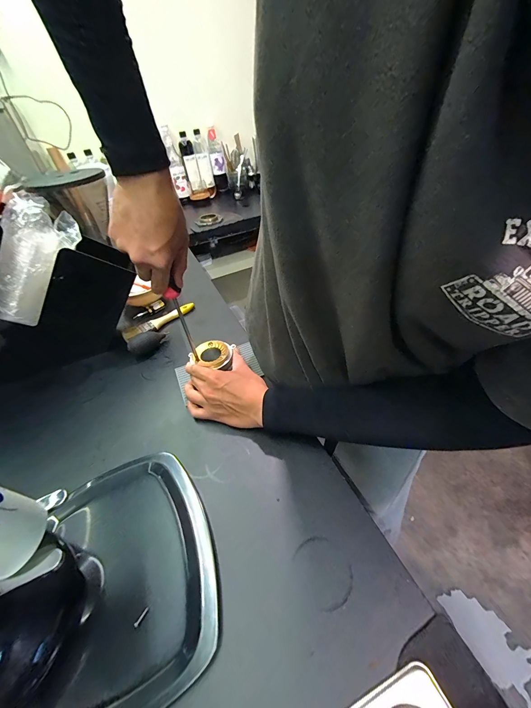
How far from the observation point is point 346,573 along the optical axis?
0.294 m

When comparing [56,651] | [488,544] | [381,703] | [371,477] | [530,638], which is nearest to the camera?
[381,703]

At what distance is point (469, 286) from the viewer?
15.9cm

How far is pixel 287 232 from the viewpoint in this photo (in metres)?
0.233

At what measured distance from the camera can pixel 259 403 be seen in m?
0.405

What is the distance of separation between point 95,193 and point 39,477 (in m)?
0.995

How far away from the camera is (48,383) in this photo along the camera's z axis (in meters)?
0.569

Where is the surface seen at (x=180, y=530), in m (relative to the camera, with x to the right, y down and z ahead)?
(-0.103, 0.214, 0.350)

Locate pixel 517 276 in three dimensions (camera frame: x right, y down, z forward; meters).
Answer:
(0.129, -0.039, 0.147)

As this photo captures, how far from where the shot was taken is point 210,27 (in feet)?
4.084

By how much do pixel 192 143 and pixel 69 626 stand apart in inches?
67.43

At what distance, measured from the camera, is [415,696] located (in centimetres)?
22.9

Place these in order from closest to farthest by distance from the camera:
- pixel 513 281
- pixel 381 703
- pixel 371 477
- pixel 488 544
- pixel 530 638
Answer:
pixel 513 281
pixel 381 703
pixel 371 477
pixel 530 638
pixel 488 544

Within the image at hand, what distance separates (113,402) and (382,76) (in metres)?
0.543

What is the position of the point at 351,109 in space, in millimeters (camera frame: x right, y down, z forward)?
(43, -124, 146)

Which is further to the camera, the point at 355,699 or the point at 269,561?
the point at 269,561

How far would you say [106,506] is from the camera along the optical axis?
0.367 meters

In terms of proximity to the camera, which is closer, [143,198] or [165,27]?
[143,198]

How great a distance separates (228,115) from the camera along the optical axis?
1.442 metres

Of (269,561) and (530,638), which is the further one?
(530,638)

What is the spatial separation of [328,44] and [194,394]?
409 millimetres

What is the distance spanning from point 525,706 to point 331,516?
3.611ft

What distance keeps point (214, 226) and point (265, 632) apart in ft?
3.943
